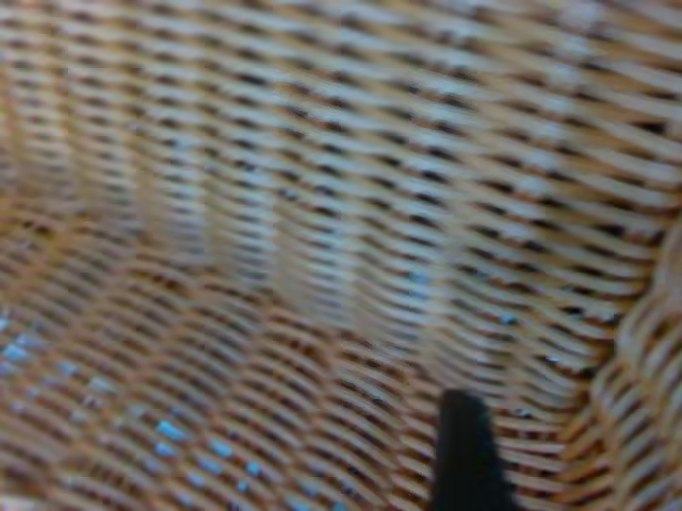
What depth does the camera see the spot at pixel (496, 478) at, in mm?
Its depth is about 94 mm.

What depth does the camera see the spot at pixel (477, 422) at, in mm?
Its depth is about 111 mm.

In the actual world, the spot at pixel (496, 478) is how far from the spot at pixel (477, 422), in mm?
I get 17 mm.

